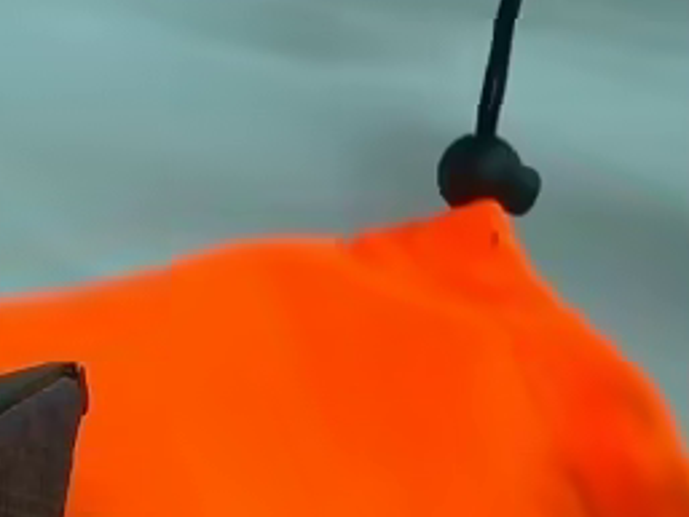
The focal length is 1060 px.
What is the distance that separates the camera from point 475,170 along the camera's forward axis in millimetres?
233

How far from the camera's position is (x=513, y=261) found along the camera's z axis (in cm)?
19.2

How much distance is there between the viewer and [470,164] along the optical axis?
0.771 feet

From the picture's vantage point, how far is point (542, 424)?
0.517ft

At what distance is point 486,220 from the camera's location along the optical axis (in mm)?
199

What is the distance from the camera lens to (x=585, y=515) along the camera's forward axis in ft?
0.476

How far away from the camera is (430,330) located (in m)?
0.173

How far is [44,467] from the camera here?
91mm
